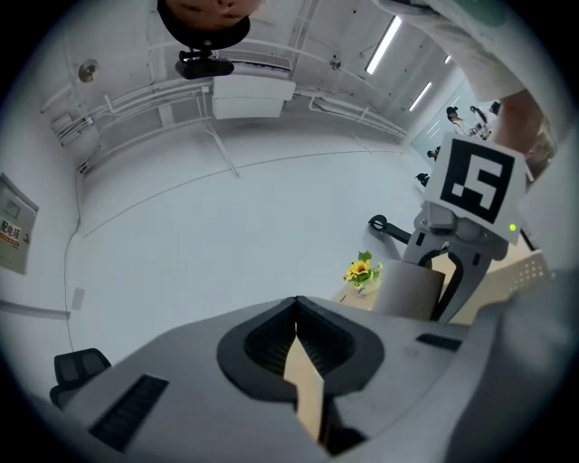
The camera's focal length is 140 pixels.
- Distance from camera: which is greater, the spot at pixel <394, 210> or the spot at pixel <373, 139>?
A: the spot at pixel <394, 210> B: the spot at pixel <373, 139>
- B: the spot at pixel <373, 139>
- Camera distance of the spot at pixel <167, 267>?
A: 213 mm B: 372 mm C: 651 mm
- C: 651 mm
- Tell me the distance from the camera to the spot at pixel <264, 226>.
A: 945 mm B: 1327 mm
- A: 945 mm
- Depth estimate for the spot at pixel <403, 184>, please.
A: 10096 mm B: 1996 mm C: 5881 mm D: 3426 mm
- B: 1996 mm
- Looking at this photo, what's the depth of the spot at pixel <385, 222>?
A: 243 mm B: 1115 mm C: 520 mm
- B: 1115 mm
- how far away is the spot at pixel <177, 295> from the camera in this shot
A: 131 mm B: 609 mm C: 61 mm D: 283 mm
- B: 609 mm
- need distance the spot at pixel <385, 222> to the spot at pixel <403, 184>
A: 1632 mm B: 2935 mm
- A: 1632 mm
